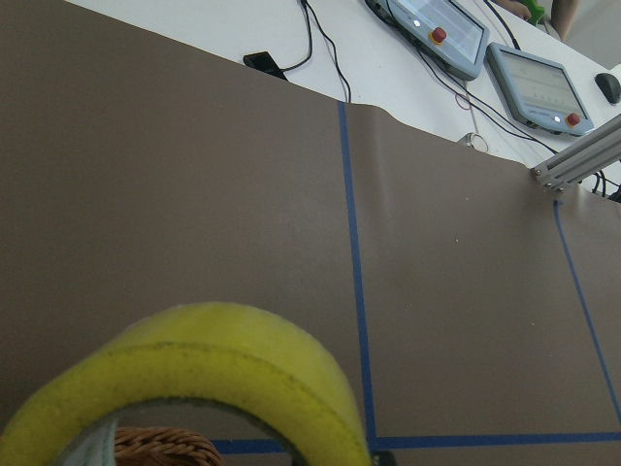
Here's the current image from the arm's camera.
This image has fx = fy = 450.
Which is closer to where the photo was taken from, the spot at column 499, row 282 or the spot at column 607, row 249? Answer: The spot at column 499, row 282
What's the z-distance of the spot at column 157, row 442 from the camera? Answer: 26.2 centimetres
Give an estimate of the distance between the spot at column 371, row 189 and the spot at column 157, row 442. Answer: 36.8 centimetres
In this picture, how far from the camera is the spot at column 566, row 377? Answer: 56.9 centimetres
